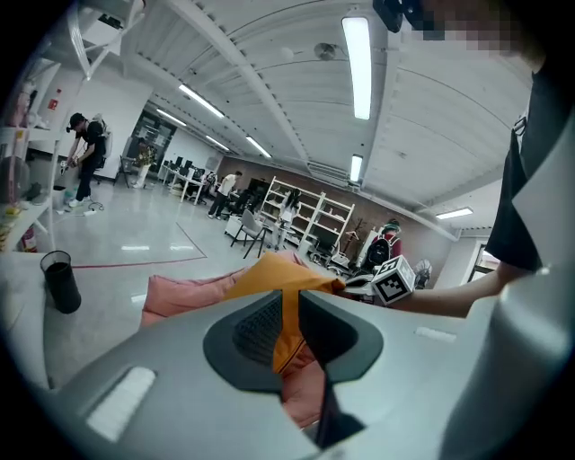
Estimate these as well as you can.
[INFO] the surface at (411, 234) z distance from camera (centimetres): 350
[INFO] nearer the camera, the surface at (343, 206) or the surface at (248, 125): surface at (248, 125)
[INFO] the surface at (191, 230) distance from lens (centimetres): 219
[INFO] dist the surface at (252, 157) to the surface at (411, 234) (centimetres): 625
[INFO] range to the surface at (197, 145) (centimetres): 420
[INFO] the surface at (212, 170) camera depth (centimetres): 467
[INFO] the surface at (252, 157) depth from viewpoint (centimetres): 484
